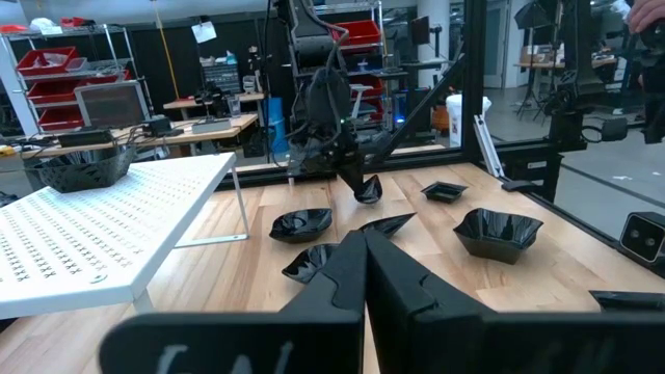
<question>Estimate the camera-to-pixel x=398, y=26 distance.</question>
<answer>About 12 ft.</answer>
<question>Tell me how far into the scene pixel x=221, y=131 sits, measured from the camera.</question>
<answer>About 6 ft.</answer>
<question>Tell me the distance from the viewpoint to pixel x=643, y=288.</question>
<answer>About 1 ft.</answer>
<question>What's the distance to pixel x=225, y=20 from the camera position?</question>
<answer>About 13 ft.</answer>
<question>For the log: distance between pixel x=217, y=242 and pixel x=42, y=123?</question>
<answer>About 14 ft.</answer>
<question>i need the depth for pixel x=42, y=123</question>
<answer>About 12 ft.</answer>
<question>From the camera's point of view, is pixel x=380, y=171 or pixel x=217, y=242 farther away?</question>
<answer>Pixel x=380, y=171.</answer>
